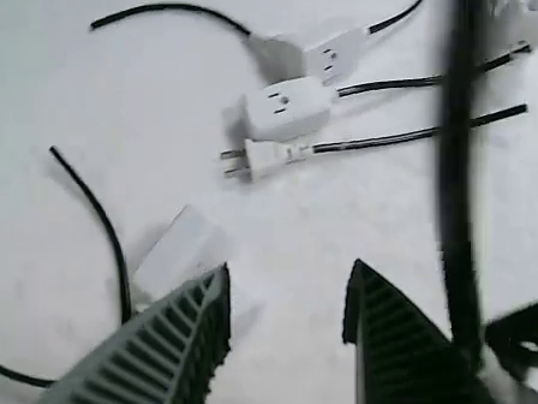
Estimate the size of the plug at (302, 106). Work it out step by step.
True size ≈ 5.2 cm
Edges: (244, 121), (335, 98)
Size in the image = sqrt((335 - 244)^2 + (121 - 98)^2) = 94 px
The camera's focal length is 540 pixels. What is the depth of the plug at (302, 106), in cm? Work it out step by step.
Depth = focal length * true size / size in the image = 540 * 5.2 / 94 = 29.9 cm
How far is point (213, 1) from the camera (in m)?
0.324
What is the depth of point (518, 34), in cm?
31.7
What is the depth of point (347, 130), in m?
0.287
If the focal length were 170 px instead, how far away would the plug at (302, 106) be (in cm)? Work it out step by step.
Depth = focal length * true size / size in the image = 170 * 5.2 / 94 = 9.4 cm
